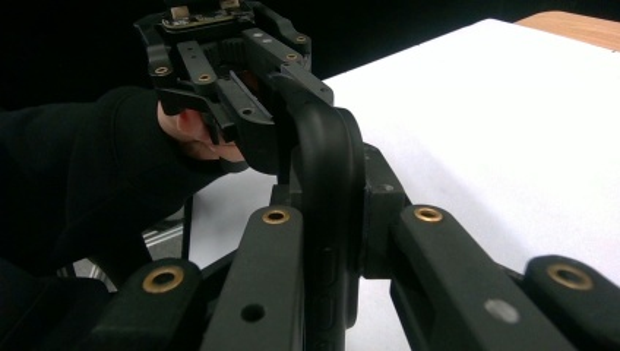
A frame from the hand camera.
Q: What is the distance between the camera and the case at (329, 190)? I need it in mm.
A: 73 mm
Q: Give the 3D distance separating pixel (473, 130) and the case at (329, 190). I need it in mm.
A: 294 mm
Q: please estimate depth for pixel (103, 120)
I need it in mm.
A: 256 mm
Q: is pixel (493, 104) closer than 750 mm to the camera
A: yes
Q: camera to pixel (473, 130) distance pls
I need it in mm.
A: 316 mm
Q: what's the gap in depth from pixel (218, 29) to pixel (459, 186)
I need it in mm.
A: 93 mm
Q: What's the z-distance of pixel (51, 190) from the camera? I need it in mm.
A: 288 mm
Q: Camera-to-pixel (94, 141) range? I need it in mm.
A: 260 mm
